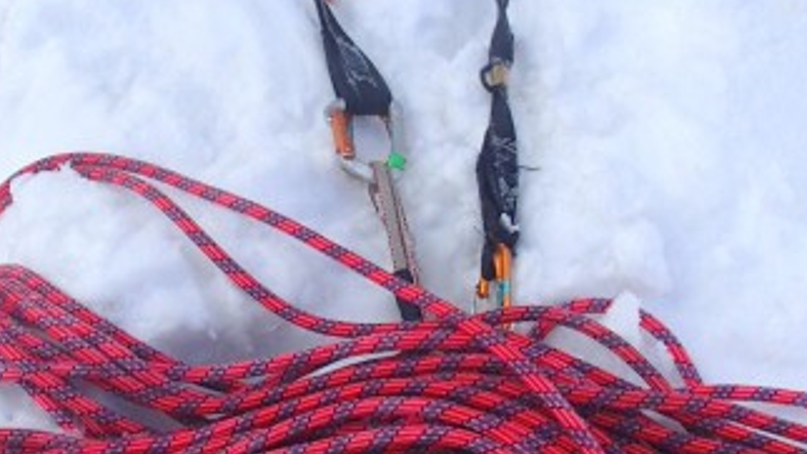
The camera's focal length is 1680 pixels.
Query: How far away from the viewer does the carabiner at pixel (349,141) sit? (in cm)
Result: ~117.9 cm.
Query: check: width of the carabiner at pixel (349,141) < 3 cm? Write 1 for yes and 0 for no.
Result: 0
